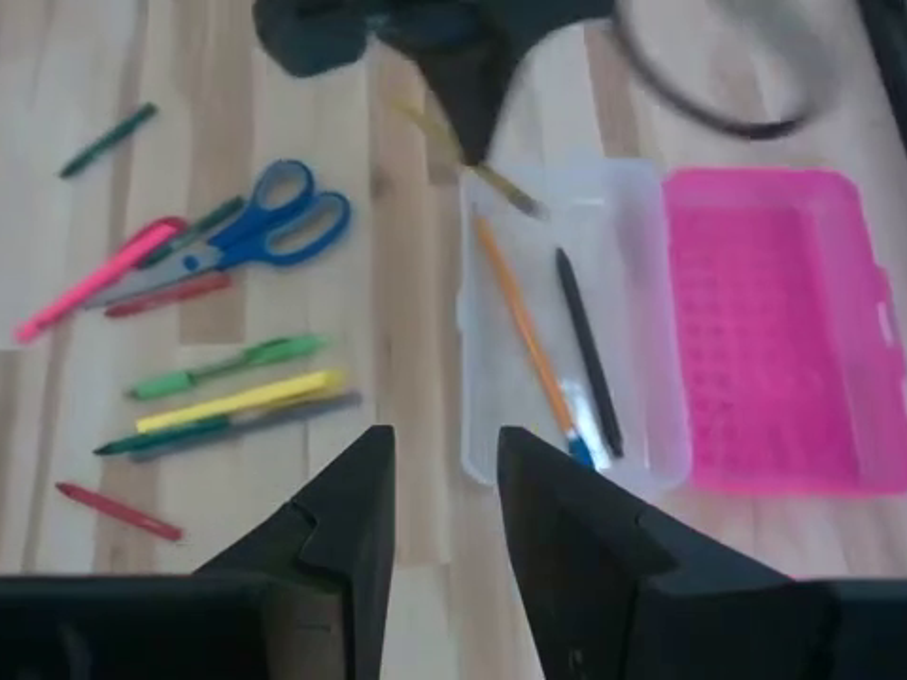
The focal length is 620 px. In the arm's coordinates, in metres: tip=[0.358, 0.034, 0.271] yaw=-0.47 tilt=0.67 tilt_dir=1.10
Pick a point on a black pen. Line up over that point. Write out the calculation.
Black pen: at (607, 418)
Where the gripper would land: (407, 513)
Error right in the image: about 0.128 m
Error up in the image: about 0.058 m
Image right, in the arm's axes = (cos(yaw), sin(yaw)) = (cos(-0.47), sin(-0.47)) = (0.892, -0.453)
Image up, in the arm's axes = (-sin(yaw), cos(yaw)) = (0.453, 0.892)
Move = error right * image right + error up * image up = 0.128 * (0.892, -0.453) + 0.058 * (0.453, 0.892) = (0.140, -0.006) m
New position = tip + move = (0.358, 0.034) + (0.140, -0.006) = (0.498, 0.028) m
Length of the move = sqrt(0.140^2 + (-0.006)^2) = 0.140 m
Lined up before moving (within 0.02 m)? 0.140 >= 0.02, so no
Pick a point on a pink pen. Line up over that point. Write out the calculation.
Pink pen: at (167, 227)
Where the gripper would land: (407, 513)
Error right in the image: about -0.168 m
Error up in the image: about 0.194 m
Image right, in the arm's axes = (cos(yaw), sin(yaw)) = (cos(-0.47), sin(-0.47)) = (0.892, -0.453)
Image up, in the arm's axes = (-sin(yaw), cos(yaw)) = (0.453, 0.892)
Move = error right * image right + error up * image up = -0.168 * (0.892, -0.453) + 0.194 * (0.453, 0.892) = (-0.062, 0.249) m
New position = tip + move = (0.358, 0.034) + (-0.062, 0.249) = (0.296, 0.283) m
Length of the move = sqrt((-0.062)^2 + 0.249^2) = 0.257 m
Lined up before moving (within 0.02 m)? 0.257 >= 0.02, so no
